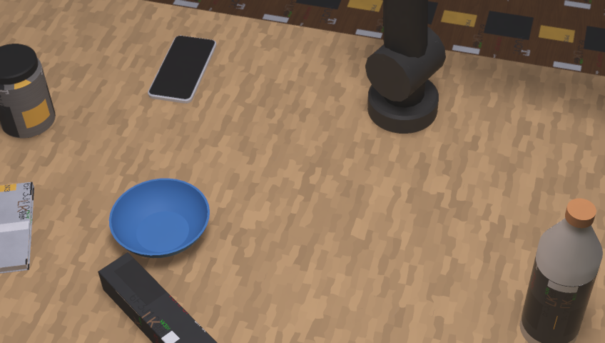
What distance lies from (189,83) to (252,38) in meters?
0.145

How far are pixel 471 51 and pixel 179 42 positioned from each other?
1.282m

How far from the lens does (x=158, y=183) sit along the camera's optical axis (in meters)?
1.334

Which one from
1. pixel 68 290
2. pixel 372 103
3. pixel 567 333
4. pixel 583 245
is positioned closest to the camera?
pixel 583 245

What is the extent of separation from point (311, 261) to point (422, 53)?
32.4 centimetres

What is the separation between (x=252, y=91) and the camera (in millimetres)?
1501

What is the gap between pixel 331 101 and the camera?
1.481m

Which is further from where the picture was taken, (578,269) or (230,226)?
(230,226)

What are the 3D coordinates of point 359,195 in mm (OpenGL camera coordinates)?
(78, -32, -1354)

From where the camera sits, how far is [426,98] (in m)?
1.429

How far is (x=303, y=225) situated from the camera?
51.97 inches

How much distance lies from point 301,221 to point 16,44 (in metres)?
0.476

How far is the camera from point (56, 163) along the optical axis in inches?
55.43

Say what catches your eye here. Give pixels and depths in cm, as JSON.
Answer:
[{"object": "bowl", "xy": [159, 217], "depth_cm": 133.0}, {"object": "phone", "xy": [182, 69], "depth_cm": 152.5}]

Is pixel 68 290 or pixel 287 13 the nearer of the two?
pixel 68 290

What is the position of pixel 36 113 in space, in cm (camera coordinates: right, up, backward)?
(-37.7, 8.2, -141.5)

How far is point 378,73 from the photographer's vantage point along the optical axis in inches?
54.32

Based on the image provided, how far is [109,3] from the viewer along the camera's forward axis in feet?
5.426
